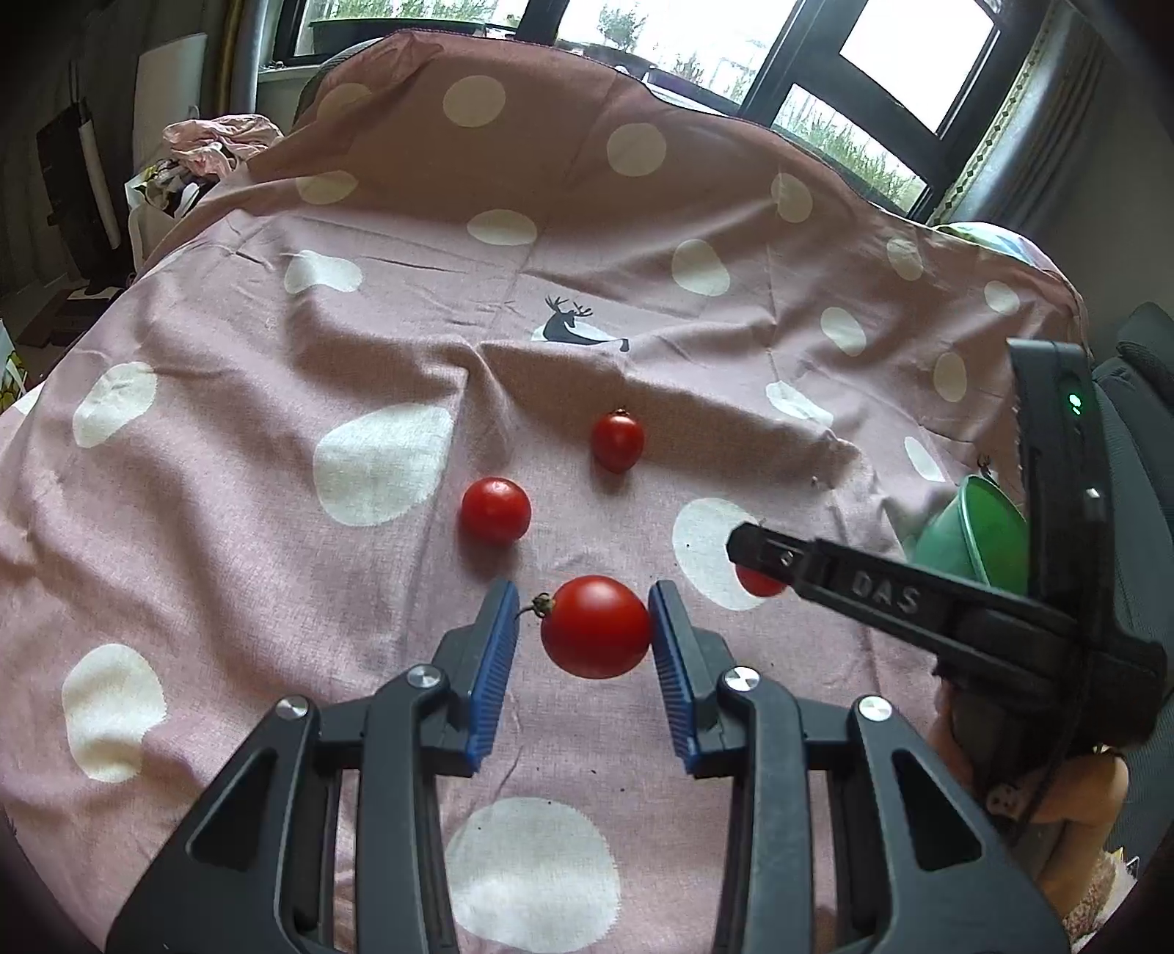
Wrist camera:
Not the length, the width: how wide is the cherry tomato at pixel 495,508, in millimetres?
I'd put it at 30 millimetres.
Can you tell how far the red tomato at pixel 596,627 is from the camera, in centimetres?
Approximately 10.3 centimetres.
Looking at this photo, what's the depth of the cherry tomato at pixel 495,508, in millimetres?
About 184 millimetres.
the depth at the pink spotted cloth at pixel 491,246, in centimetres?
Approximately 35.0 centimetres.
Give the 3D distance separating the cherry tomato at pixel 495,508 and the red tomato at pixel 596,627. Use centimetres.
Somewhere around 9.4 centimetres.
